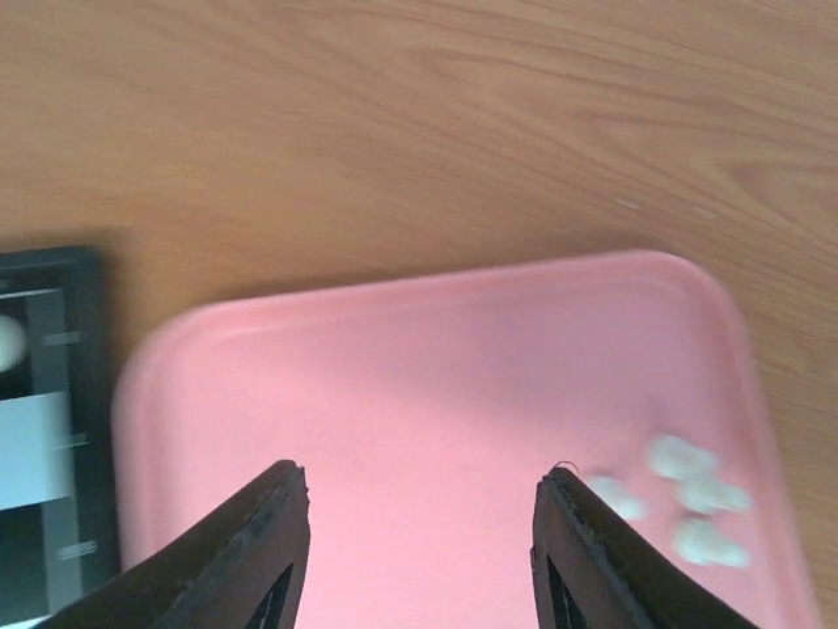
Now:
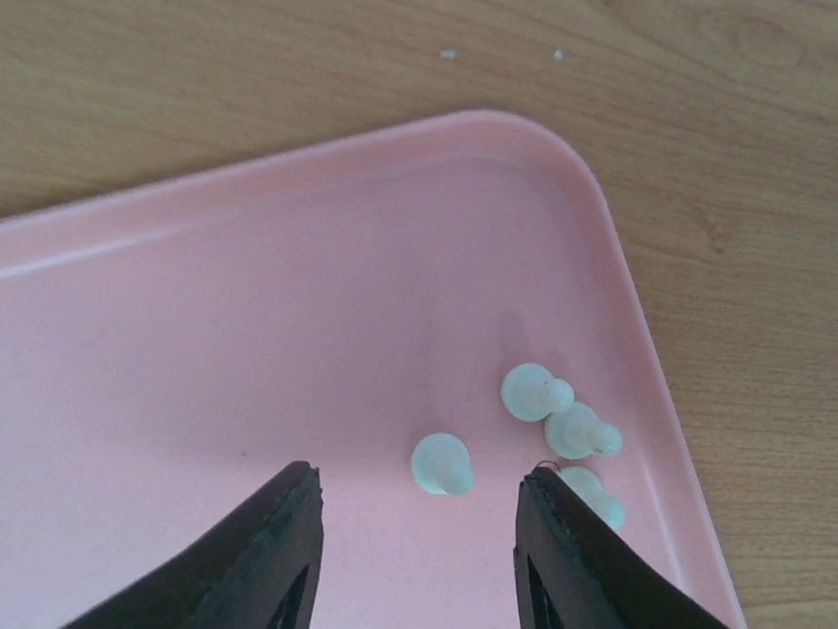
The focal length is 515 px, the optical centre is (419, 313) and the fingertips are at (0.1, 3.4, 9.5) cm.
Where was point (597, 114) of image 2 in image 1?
[735, 261]
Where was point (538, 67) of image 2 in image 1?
[694, 222]
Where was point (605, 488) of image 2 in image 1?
[719, 540]
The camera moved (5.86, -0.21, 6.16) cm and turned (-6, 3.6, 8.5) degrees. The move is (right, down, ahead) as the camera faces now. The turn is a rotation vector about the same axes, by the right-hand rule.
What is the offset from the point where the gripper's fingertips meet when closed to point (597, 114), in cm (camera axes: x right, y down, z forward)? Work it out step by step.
Same point in image 1: (735, 261)
Lens distortion: small
With the camera's turn undone = (735, 261) rotated by (6, -3.6, -8.5) degrees = (683, 165)
Shift in x = 683 - 597 = 86 px
Pixels from centre = 683 - 419 = 264 px
Depth = (focal length × move right - pixels from centre × move ahead) / shift = (515 × 5.86 - 264 × 6.16) / 86 = (3017.9 - 1626.24) / 86 = 1391.66 / 86 = 16.2 cm
Right of the camera = (x - centre x) × depth / focal length = (597 - 419) × 16.2 / 515 = 5.6 cm
Down from the camera = (y - centre y) × depth / focal length = (114 - 313) × 16.2 / 515 = -6.3 cm
From the fingertips = (right, down, depth) - fingertips = (5.6, -6.3, 16.2) - (0.1, 3.4, 9.5) = (5.5, -9.7, 6.7) cm
Would the fingertips close on that exact spot? no
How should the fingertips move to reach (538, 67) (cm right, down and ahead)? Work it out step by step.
Same point in image 1: (694, 222)
Lens distortion: small
With the camera's turn undone = (694, 222) rotated by (6, -3.6, -8.5) degrees = (641, 131)
Shift in x = 641 - 538 = 103 px
Pixels from centre = 641 - 419 = 222 px
Depth = (focal length × move right - pixels from centre × move ahead) / shift = (515 × 5.86 - 222 × 6.16) / 103 = (3017.9 - 1367.52) / 103 = 1650.38 / 103 = 16.0 cm
Right of the camera = (x - centre x) × depth / focal length = (538 - 419) × 16.0 / 515 = 3.7 cm
Down from the camera = (y - centre y) × depth / focal length = (67 - 313) × 16.0 / 515 = -7.6 cm
From the fingertips = (right, down, depth) - fingertips = (3.7, -7.6, 16.0) - (0.1, 3.4, 9.5) = (3.6, -11.0, 6.5) cm
Would the fingertips close on that exact spot? no
